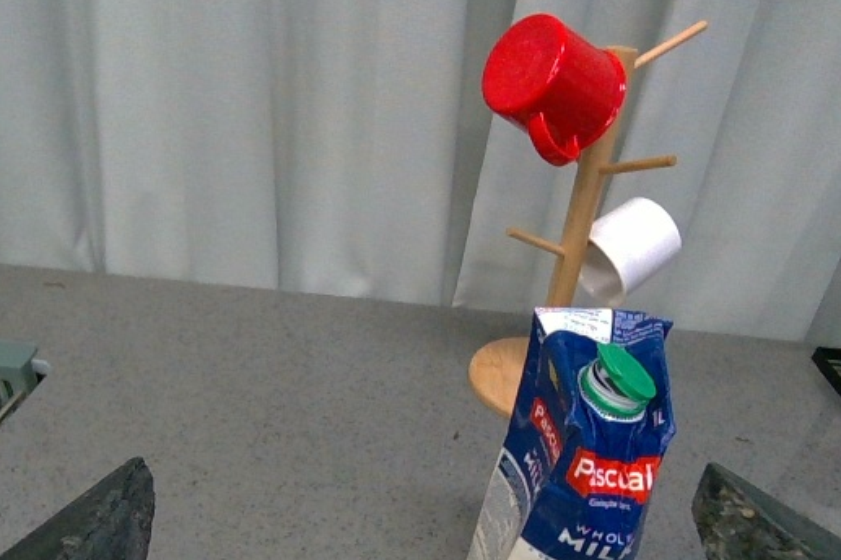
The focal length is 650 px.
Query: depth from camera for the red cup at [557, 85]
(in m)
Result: Approx. 0.397 metres
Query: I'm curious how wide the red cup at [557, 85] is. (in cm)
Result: Approx. 9.2 centimetres
